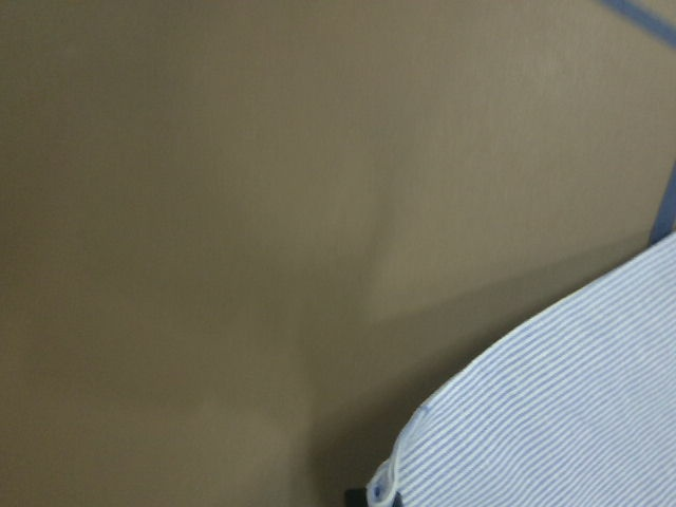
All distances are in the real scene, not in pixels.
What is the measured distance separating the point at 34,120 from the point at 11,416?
0.339 feet

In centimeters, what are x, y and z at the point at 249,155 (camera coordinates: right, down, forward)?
(-3.4, -3.8, 18.6)

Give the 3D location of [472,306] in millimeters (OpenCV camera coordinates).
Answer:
(55, 21, 201)

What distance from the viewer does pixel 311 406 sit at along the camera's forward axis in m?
0.188

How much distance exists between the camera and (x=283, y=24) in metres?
0.189

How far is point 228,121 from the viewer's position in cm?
18.5

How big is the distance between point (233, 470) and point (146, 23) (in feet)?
0.552

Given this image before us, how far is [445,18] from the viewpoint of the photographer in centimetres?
20.1

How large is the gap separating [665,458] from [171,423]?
0.210 metres

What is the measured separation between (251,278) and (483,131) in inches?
4.42

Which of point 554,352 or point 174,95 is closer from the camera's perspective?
point 174,95

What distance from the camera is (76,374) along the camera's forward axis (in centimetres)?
17.3

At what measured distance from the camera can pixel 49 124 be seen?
0.570ft

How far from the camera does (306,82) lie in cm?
19.0

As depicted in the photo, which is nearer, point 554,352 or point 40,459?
point 40,459

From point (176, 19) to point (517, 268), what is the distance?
0.165m

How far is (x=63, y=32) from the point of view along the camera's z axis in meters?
0.176

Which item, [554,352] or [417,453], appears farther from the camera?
[554,352]

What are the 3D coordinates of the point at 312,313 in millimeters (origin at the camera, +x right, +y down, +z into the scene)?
(-10, 22, 189)

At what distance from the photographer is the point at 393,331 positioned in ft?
0.638

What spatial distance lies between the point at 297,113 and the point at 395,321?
0.295 ft
